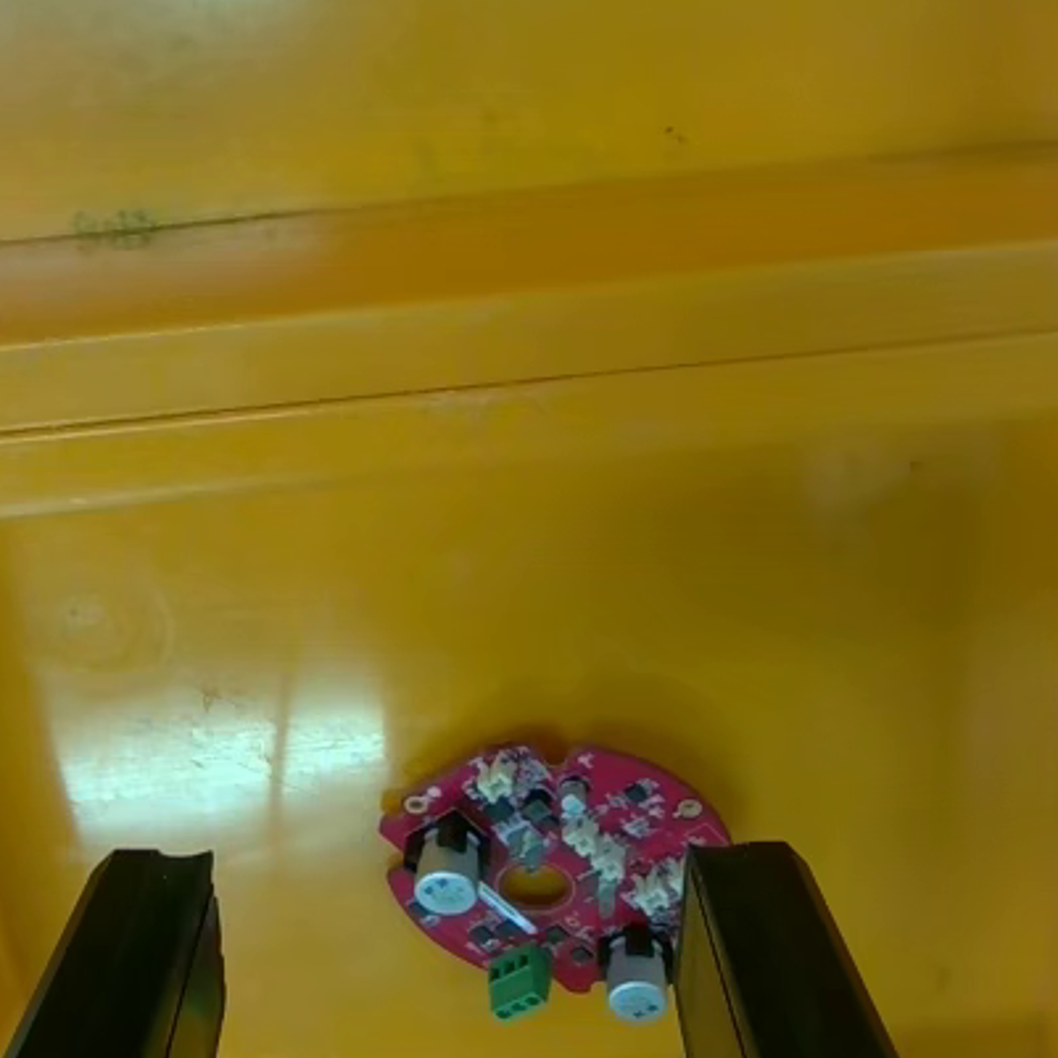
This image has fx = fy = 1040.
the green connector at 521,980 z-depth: 28.0 centimeters.
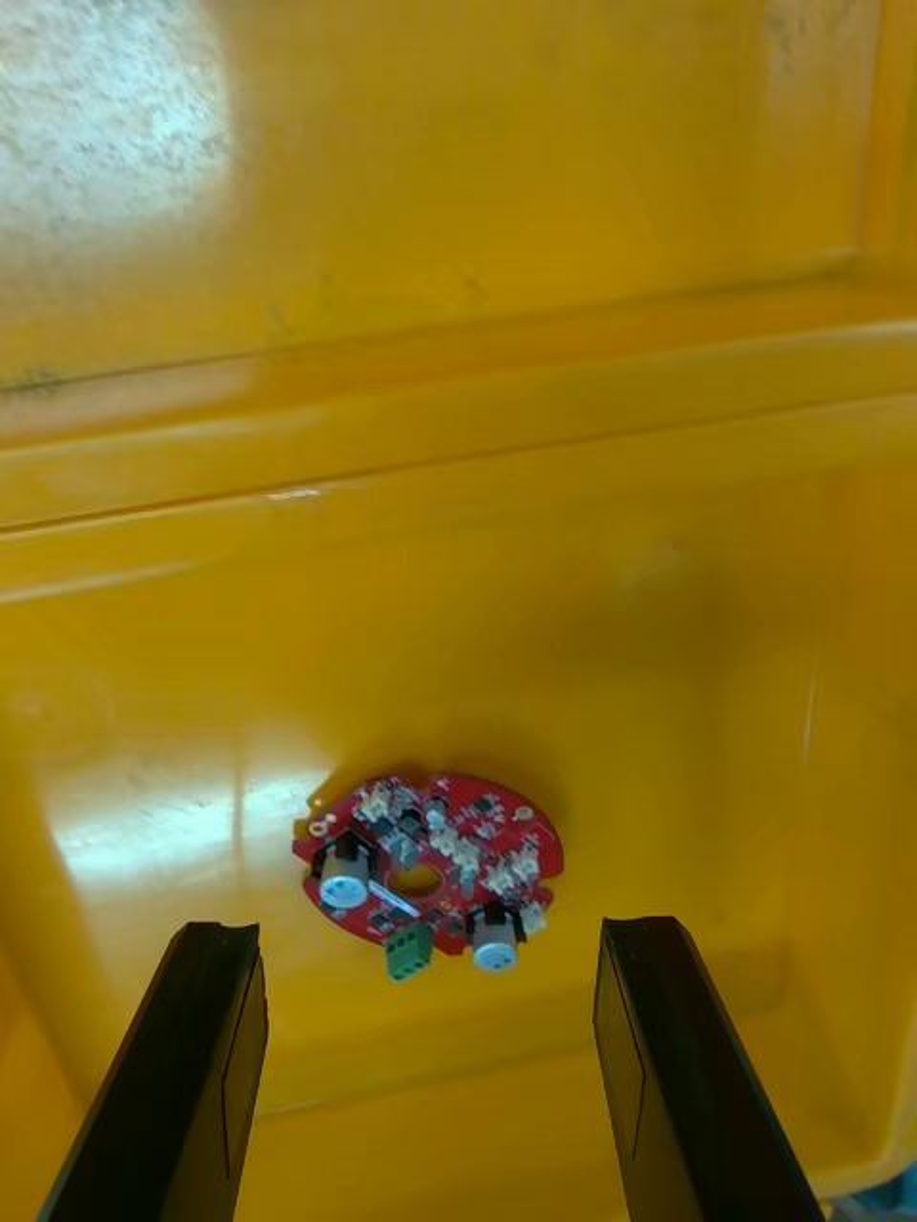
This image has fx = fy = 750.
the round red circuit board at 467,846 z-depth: 25.3 centimeters.
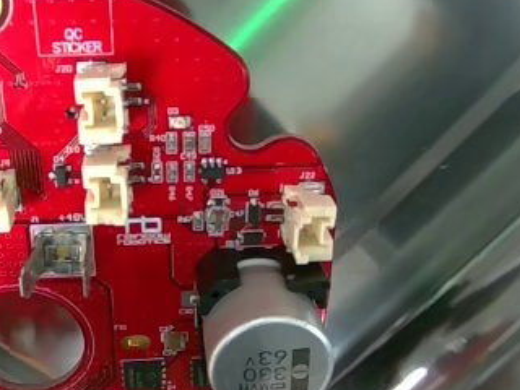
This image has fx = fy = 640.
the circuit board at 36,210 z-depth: 9.4 centimeters.
